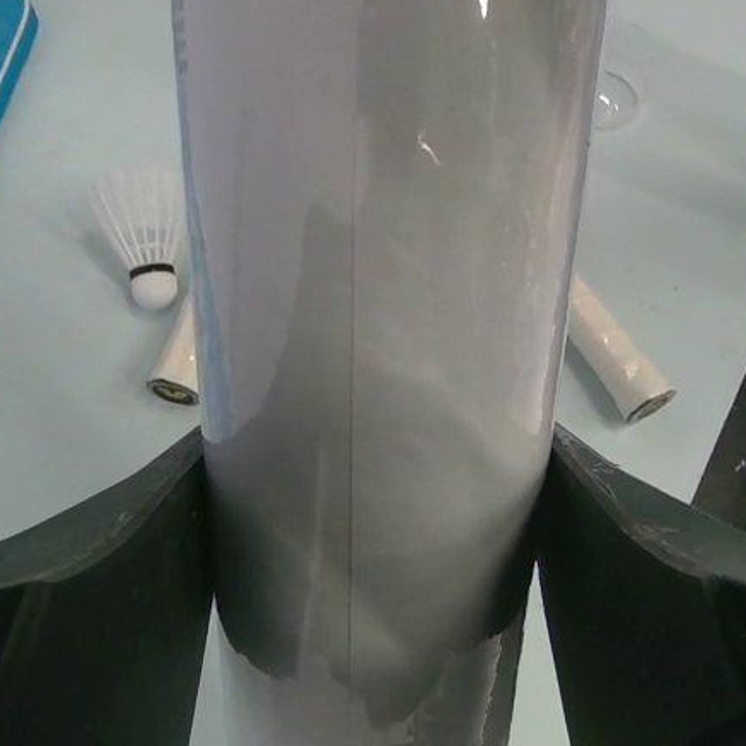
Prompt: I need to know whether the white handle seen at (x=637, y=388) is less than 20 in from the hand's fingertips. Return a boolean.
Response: true

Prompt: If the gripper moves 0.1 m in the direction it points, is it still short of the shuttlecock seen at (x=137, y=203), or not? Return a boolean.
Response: true

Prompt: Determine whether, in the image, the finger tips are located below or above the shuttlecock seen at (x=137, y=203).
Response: below

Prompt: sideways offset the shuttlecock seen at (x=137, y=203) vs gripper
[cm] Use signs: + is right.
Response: -16.5

